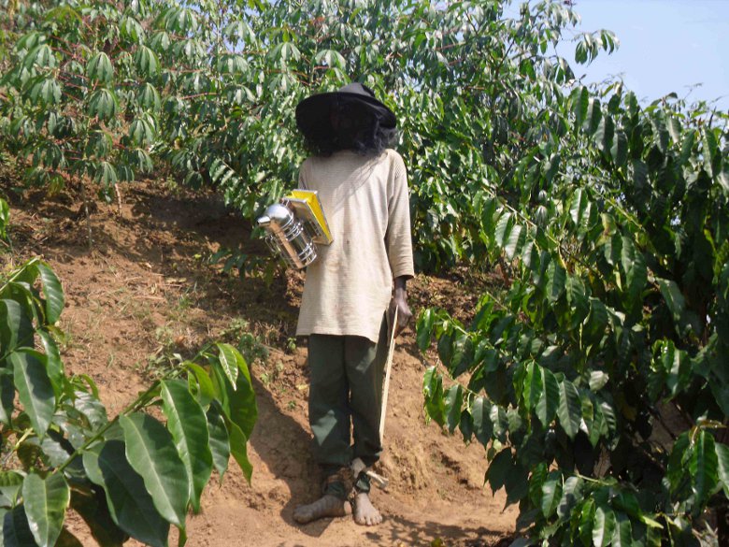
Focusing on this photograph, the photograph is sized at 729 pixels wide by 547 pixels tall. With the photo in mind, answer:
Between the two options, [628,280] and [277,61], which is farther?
[277,61]

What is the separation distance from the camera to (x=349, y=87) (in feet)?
13.5

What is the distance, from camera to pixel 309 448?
4.44 m

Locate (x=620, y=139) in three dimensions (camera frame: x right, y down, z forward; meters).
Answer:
(0.86, -0.45, 2.99)

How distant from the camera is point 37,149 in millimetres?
5156

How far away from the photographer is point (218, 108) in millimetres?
5391

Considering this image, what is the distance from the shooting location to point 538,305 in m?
3.19

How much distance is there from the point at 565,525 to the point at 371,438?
1.37m

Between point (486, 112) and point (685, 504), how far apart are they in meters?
3.54

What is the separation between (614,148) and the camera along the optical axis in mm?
2975

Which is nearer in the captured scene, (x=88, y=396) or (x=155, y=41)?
(x=88, y=396)

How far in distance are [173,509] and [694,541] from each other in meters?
1.81

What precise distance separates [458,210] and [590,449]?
7.89 ft

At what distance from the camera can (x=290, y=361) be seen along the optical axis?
197 inches

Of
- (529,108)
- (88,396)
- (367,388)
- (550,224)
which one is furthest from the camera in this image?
(529,108)

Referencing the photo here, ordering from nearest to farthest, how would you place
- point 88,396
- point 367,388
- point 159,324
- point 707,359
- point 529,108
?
point 88,396 < point 707,359 < point 367,388 < point 159,324 < point 529,108

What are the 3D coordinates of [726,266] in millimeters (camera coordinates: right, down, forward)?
(1104, -23, 2693)

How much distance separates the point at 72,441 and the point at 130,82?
349 cm

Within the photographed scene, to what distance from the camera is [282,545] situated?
3.74 meters

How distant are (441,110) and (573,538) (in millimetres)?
3121

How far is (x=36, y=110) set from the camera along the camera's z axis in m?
5.22

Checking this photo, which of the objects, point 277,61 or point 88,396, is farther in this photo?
point 277,61

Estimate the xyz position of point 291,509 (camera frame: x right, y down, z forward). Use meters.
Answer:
(-0.34, 1.09, 4.07)
